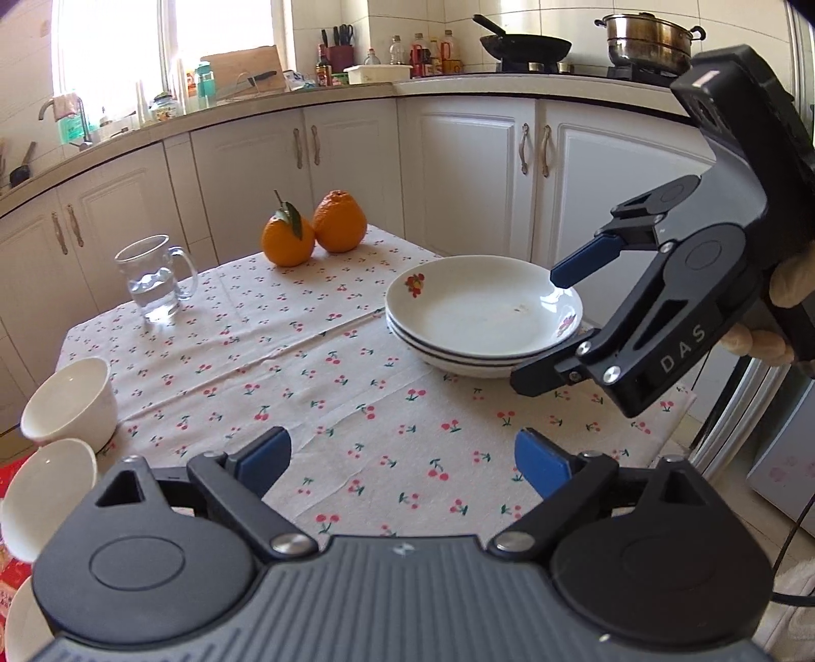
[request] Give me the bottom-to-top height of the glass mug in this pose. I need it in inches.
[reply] 3.8
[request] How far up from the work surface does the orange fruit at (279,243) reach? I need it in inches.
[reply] 2.6
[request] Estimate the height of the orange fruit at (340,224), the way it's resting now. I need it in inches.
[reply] 3.3
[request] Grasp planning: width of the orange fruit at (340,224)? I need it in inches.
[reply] 3.2
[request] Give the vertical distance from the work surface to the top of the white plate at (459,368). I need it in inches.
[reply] 1.2
